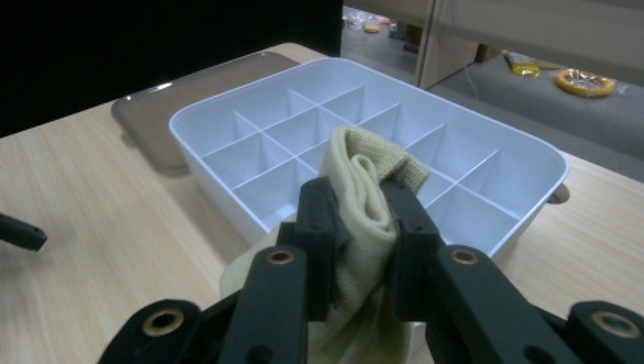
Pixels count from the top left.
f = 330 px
Prompt: Need to know if pixel x=17, y=304 is further from the camera than pixel x=597, y=112.
A. No
B. Yes
Response: A

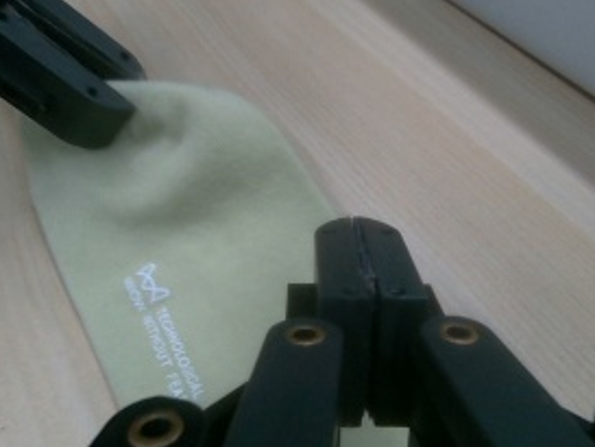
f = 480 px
Prompt: Need to know if pixel x=450, y=3 is further from the camera than pixel x=177, y=308.
A. Yes
B. No
Response: A

